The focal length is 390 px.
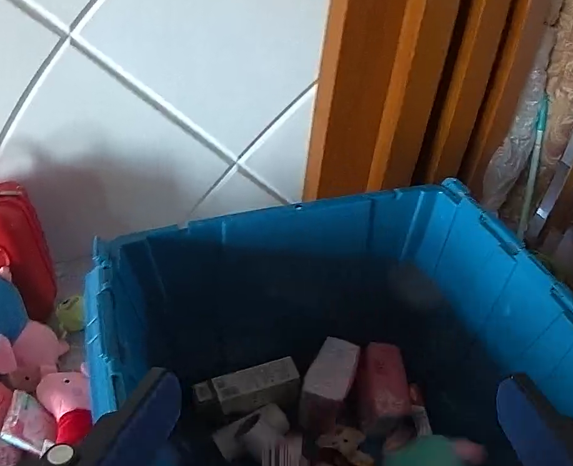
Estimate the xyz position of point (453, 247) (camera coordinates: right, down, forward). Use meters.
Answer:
(0.204, 0.016, 0.440)

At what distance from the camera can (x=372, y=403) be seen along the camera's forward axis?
45.4cm

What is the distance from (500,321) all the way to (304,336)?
25.5 centimetres

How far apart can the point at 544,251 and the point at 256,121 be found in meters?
1.191

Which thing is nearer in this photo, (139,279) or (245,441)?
(139,279)

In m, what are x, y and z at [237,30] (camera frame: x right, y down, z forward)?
(-0.095, -0.357, 0.613)

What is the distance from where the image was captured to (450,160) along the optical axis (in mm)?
807

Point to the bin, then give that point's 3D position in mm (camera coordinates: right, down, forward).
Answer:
(555,290), at (264, 53, 310)

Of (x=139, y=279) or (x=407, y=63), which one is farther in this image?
(x=407, y=63)

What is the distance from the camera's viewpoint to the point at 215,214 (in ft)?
2.763

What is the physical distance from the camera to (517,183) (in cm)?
94.3

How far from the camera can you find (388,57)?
632 mm

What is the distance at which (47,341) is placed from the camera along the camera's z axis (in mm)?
494

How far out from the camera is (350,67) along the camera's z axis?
24.36 inches

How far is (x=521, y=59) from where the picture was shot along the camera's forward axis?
0.691 meters

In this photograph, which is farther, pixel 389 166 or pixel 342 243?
pixel 389 166

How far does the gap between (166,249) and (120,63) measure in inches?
15.99

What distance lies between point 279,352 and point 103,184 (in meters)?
0.466
